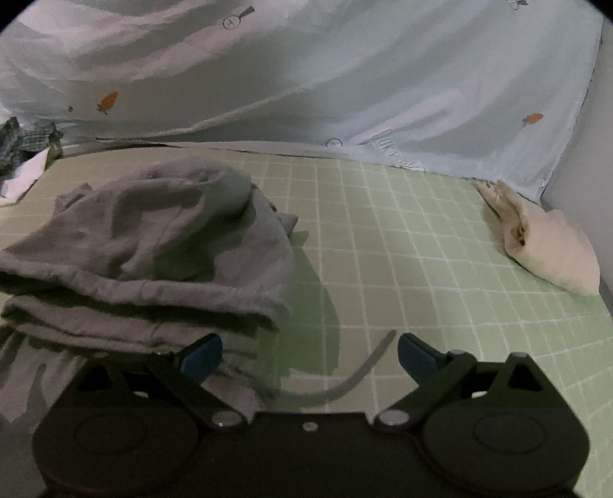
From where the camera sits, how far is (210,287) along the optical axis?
168 mm

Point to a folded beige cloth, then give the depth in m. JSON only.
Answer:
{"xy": [547, 244], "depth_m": 0.279}

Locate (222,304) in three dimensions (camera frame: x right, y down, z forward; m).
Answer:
(-0.053, 0.023, 0.163)

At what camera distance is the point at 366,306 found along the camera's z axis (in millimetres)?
250

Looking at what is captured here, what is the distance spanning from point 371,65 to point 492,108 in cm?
24.1

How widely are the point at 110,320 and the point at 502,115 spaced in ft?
2.132

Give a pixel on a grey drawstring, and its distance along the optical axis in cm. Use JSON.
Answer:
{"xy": [356, 379], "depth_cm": 20.1}

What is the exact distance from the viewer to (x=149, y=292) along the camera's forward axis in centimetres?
17.0

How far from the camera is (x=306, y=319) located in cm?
23.4

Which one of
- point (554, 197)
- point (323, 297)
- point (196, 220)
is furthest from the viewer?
point (554, 197)

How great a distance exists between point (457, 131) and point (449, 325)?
1.221ft

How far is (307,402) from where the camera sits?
18.5cm

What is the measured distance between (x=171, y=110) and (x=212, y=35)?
149 mm

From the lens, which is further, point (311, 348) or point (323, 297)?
point (323, 297)

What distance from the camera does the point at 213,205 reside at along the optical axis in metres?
0.181

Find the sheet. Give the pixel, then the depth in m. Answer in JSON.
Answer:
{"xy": [421, 268], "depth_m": 0.292}

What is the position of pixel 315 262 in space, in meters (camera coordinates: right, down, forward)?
(0.003, -0.004, 0.280)

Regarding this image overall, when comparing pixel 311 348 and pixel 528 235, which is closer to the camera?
pixel 311 348

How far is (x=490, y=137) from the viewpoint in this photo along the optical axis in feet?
1.414

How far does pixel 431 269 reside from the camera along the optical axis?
0.961 feet
